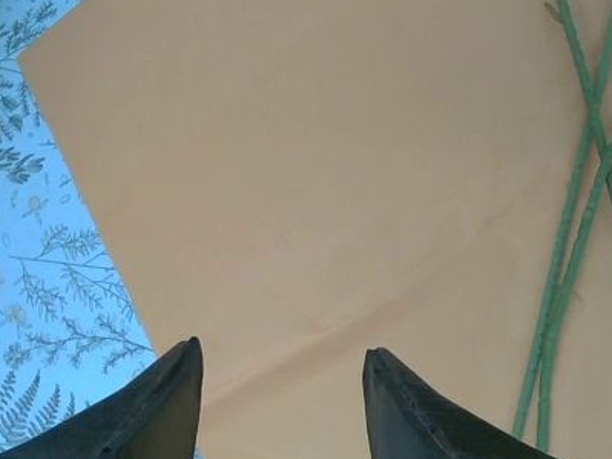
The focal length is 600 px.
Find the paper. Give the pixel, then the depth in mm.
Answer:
[361, 115], 349 mm

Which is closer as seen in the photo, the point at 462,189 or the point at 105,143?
the point at 462,189

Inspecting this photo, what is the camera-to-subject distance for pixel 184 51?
1.282 ft

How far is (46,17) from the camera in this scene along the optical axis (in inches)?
16.94

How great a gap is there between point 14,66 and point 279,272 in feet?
0.831

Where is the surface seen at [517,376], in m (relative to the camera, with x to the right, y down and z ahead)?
(0.107, 0.075, 0.302)

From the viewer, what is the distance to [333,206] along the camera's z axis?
345mm

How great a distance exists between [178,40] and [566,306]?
28.0cm

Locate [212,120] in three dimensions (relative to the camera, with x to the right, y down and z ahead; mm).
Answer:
(-58, -66, 377)

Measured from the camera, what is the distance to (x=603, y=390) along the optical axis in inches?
11.42

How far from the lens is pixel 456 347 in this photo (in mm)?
313

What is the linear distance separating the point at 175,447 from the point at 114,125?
1.067ft

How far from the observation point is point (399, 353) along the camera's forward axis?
1.055 feet

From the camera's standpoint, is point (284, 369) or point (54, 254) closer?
point (284, 369)

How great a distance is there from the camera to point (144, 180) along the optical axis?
0.386m

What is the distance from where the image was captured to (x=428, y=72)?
34.0cm

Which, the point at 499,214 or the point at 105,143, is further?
the point at 105,143

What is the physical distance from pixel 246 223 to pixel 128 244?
0.082 m
